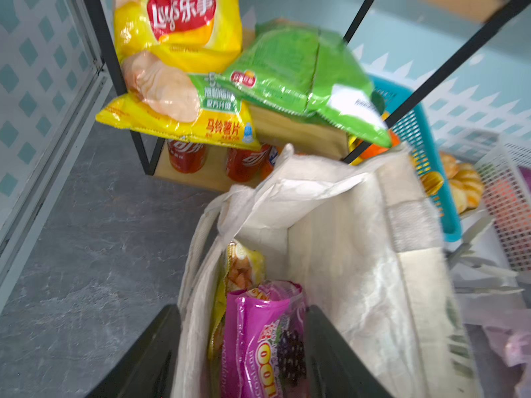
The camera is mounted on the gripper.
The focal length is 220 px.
<question>If columns are counted from the image's right edge, is the green packet at (297, 75)'s column number minus the yellow chip packet at (177, 34)'s positive or negative?</question>
<answer>negative</answer>
<question>Viewing the camera frame through a mirror by mistake, on which side of the gripper would the yellow chip packet at (177, 34) seem to be, right or left?</question>
<answer>right</answer>
<question>Turn the image a quarter turn counterclockwise. Which of the green packet at (297, 75) or the purple grape-print packet at (263, 337) would then be further left?</question>
<answer>the green packet</answer>
<question>Suppose the image is rotated 180 degrees. Which of the purple grape-print packet at (263, 337) or the pale yellow packet at (241, 269) would end up nearer the bottom edge?</question>
<answer>the pale yellow packet</answer>
<question>Which edge of the image, left or right, is the gripper closer to than the green packet at (297, 75) is?</question>
<answer>left</answer>
